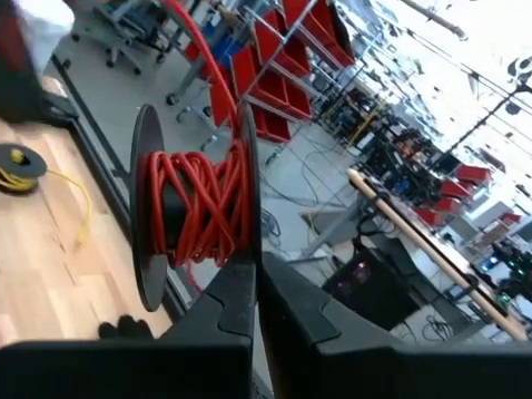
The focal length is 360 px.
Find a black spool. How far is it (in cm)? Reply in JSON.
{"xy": [31, 168], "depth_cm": 46.5}
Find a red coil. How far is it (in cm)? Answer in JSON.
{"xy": [218, 200], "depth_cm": 11.3}
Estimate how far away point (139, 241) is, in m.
0.105
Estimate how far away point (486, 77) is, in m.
3.735
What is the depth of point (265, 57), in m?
2.849
